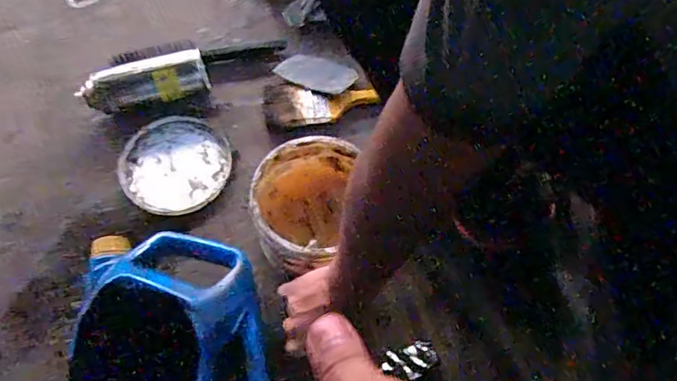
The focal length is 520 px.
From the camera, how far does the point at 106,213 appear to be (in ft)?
2.352

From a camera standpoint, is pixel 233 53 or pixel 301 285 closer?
pixel 301 285

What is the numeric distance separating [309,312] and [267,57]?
1.458ft

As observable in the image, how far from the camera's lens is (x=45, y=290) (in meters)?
0.668

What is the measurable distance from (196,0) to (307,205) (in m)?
0.466

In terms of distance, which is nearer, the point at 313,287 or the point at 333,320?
the point at 333,320

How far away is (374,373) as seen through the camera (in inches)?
7.23

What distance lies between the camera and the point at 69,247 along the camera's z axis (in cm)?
69.0

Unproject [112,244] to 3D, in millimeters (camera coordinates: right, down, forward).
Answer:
(-270, 65, 617)

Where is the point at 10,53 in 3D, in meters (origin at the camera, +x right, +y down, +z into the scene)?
(-0.546, -0.227, 0.871)

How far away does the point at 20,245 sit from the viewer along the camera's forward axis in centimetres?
69.6

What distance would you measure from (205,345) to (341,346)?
15.89 inches

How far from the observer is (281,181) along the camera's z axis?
2.212 ft

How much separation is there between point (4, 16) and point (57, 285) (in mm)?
482

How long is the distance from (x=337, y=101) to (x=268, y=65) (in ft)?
0.422

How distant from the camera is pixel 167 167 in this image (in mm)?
753

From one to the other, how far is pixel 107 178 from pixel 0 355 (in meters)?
0.260

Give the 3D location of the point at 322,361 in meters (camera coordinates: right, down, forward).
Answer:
(-0.007, 0.067, 0.200)

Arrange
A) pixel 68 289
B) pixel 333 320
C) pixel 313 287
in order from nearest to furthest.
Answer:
pixel 333 320, pixel 313 287, pixel 68 289

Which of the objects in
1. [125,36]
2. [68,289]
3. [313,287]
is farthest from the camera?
[125,36]

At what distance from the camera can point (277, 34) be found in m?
0.836

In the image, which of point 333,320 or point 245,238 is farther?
point 245,238

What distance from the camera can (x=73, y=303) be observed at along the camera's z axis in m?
0.650
